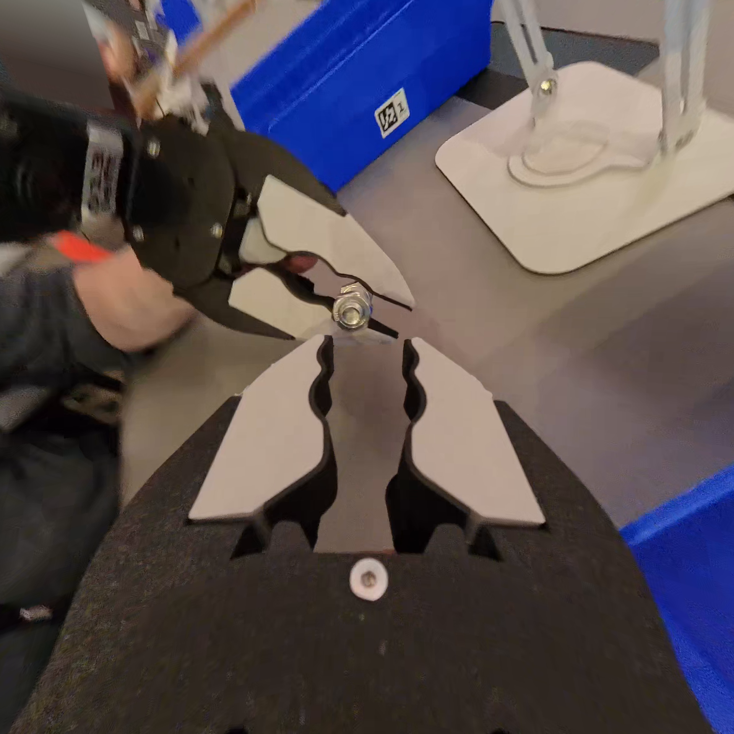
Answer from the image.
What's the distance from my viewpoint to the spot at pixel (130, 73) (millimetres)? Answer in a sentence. From the lens, the spot at pixel (130, 73) is about 1495 mm away.
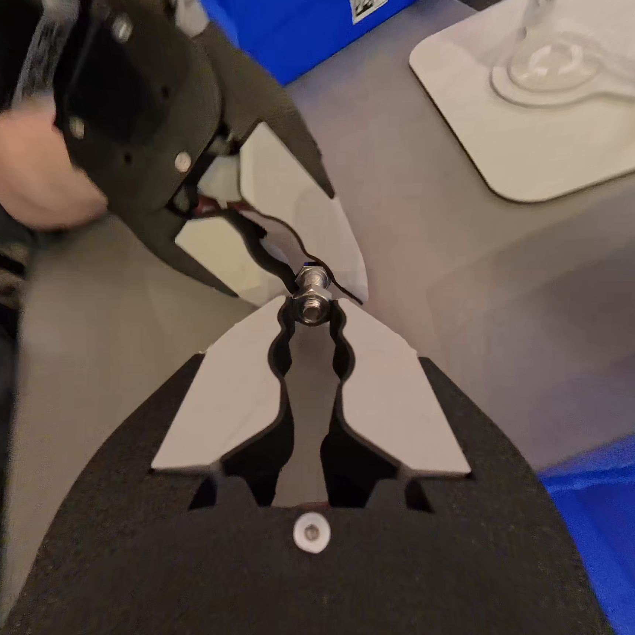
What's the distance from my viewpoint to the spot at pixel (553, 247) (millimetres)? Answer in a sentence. From the lens, the spot at pixel (553, 247) is about 203 mm away.
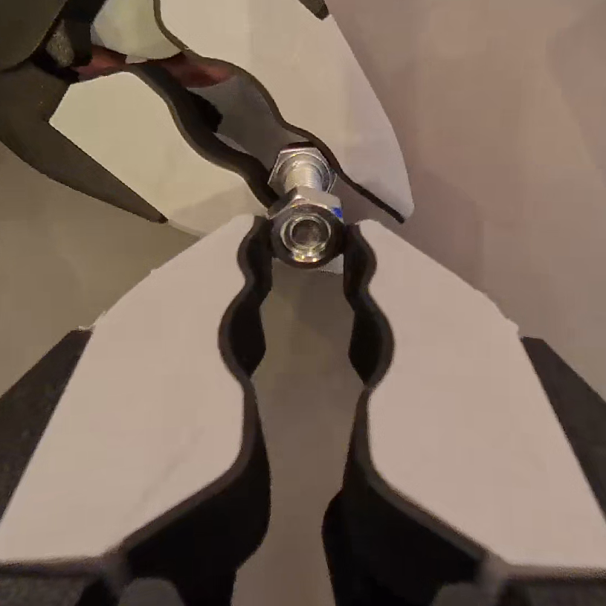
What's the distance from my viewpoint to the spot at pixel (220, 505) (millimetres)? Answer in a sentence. From the lens, the spot at pixel (220, 505) is about 69 mm away.
